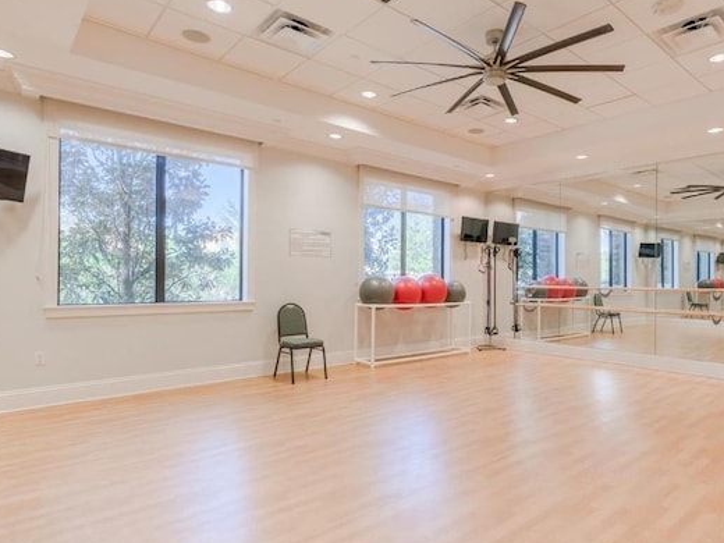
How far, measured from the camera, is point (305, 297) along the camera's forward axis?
657 centimetres

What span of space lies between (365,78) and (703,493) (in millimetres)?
4623

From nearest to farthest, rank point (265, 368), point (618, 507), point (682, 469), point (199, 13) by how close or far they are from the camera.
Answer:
point (618, 507), point (682, 469), point (199, 13), point (265, 368)

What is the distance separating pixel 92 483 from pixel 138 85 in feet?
11.8

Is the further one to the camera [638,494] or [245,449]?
[245,449]

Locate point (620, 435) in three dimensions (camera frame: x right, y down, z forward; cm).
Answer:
(212, 134, 376)

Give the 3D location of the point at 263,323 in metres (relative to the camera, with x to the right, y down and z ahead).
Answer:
(-1.26, 0.68, 6.21)

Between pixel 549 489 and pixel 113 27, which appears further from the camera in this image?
pixel 113 27

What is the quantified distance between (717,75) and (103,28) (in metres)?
5.89

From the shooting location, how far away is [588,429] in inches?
154

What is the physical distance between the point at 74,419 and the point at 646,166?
297 inches

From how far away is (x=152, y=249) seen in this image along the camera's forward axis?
556cm

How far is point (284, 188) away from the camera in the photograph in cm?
643

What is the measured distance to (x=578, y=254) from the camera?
25.5ft

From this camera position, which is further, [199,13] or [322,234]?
[322,234]

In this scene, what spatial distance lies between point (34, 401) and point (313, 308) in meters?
3.21

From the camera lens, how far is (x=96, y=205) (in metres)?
5.24

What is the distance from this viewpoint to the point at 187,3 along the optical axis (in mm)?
3866

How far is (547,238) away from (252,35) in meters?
6.00

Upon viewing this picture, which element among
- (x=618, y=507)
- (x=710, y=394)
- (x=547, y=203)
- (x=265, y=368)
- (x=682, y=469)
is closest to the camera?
(x=618, y=507)

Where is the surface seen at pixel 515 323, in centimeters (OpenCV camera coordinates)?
(283, 96, 855)

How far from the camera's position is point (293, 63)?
4.85 m

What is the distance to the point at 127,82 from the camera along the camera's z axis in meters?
4.69
